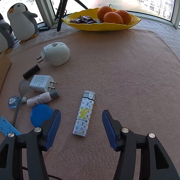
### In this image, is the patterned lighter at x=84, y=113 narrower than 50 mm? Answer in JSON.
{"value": true}

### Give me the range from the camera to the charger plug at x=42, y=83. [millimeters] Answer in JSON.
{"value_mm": 187}

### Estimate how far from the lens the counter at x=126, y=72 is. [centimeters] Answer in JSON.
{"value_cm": 19.3}

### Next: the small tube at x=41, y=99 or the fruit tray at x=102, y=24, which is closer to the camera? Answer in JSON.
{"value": "small tube"}

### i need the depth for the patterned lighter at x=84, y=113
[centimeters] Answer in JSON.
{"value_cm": 15.6}

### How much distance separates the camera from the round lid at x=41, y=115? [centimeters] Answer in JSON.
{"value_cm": 16.2}

